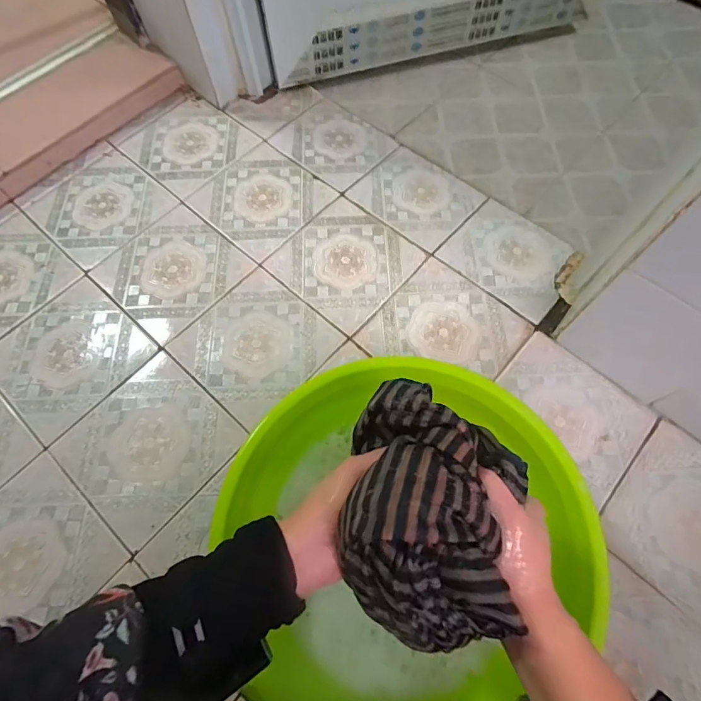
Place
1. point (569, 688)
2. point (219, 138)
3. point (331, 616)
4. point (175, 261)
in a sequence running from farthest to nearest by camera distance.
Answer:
point (219, 138) > point (175, 261) > point (331, 616) > point (569, 688)

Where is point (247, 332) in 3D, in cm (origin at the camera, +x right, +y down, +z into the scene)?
(-16.1, -2.8, 65.1)

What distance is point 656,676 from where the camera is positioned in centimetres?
47.0

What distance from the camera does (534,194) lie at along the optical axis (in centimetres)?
77.7

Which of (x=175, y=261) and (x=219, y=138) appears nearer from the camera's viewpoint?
(x=175, y=261)

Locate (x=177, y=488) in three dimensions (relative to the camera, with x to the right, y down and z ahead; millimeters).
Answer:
(-232, 185, 561)

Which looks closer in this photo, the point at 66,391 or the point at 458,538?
the point at 458,538

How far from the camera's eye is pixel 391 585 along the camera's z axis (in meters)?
0.248

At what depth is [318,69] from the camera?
0.853 metres

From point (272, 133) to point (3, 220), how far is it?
1.694ft

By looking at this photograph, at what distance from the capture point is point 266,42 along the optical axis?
80.6cm

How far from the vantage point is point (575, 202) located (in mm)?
764

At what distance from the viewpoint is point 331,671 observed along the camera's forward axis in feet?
1.457

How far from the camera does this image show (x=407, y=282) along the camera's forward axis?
680 millimetres

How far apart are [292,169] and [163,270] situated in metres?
0.304

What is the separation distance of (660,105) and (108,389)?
119.0 centimetres

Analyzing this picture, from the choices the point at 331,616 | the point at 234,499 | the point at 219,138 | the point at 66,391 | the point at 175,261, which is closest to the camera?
the point at 234,499

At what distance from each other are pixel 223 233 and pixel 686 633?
84.9 centimetres

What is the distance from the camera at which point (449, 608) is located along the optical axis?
0.248 meters

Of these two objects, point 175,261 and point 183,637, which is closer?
point 183,637

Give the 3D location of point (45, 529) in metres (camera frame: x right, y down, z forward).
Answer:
(-0.396, 0.233, 0.542)

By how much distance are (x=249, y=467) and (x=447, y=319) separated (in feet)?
1.228

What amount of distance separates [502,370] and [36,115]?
3.419 feet
